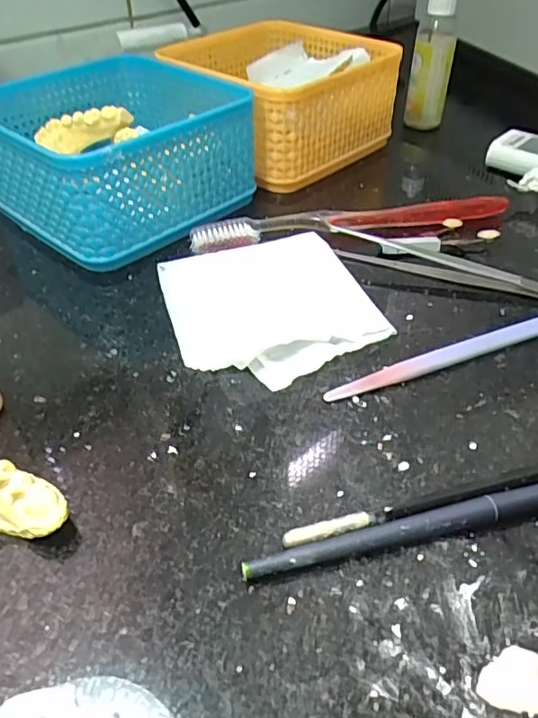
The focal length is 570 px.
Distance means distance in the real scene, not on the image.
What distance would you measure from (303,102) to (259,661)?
0.289 metres

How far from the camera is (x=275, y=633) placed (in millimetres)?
166

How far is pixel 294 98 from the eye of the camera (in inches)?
12.72

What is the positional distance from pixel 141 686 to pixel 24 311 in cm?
18.7

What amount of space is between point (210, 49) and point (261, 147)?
0.116 metres

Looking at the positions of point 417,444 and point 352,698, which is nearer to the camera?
point 352,698

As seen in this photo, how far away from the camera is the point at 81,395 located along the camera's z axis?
0.237 meters

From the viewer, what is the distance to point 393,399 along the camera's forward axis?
233 millimetres

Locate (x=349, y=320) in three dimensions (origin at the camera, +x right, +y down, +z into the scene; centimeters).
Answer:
(4.2, -2.0, 29.4)

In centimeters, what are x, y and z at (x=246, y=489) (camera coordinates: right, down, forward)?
(-0.8, 4.7, 20.2)

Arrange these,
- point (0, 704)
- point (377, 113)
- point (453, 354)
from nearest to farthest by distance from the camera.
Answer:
point (0, 704), point (453, 354), point (377, 113)

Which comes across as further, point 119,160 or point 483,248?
point 483,248

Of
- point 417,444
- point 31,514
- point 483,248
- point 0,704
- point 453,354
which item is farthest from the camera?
point 483,248

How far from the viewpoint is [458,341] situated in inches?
10.09

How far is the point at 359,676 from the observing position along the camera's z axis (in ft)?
0.515

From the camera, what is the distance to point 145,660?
0.161 m

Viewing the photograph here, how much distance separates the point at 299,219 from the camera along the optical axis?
0.326m

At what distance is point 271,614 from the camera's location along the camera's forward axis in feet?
0.557

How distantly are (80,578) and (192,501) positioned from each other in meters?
0.043

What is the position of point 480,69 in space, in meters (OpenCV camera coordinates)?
(0.230, -0.314, 0.614)

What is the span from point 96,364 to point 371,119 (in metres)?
0.262

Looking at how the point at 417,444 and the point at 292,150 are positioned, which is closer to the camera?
the point at 417,444
